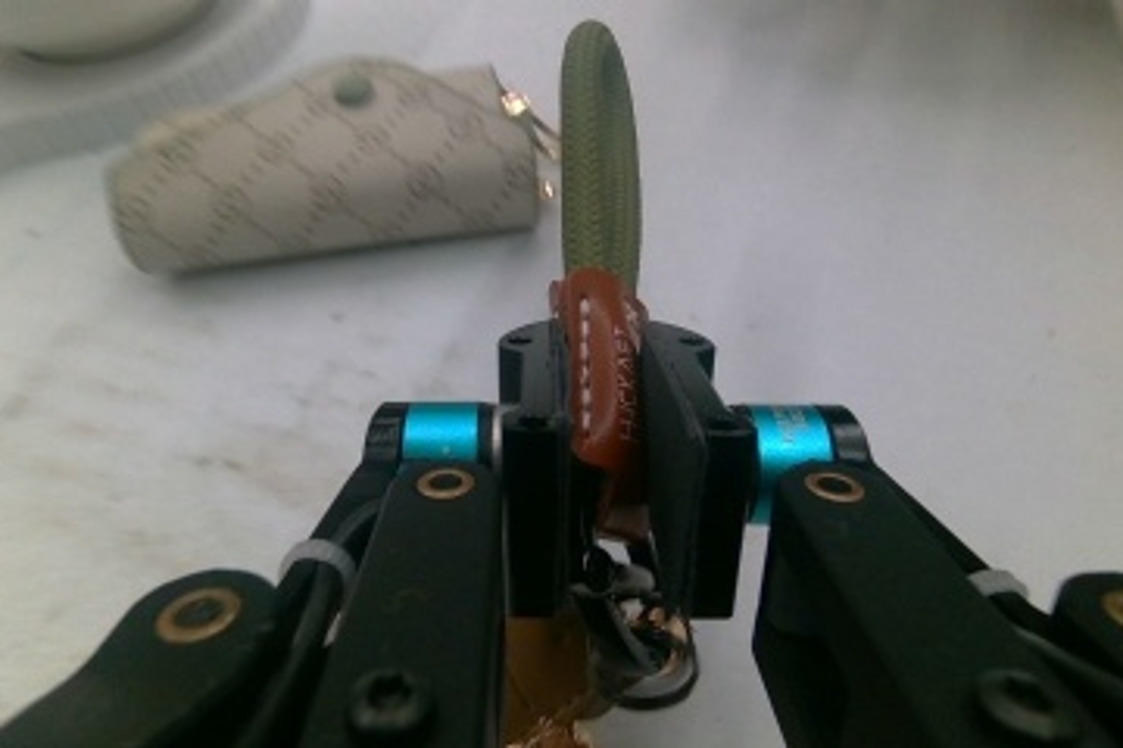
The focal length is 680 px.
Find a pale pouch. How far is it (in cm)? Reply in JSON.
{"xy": [332, 160], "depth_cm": 17.1}
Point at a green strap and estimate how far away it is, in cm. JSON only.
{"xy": [597, 148], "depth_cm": 13.3}
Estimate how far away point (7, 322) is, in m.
0.182
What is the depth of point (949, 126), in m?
0.212
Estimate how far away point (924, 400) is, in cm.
15.5
